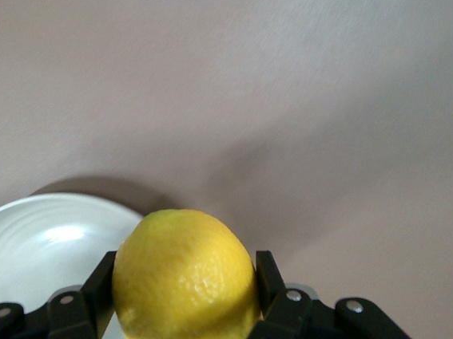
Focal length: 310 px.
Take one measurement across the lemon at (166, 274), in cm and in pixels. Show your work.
Actual size ≈ 6.0 cm
Opposite edges: (113, 274), (255, 274)
Size in the image = 255 − 113 = 142 px
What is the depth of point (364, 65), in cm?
20.9
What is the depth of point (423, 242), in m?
0.224
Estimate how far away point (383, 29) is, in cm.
20.5
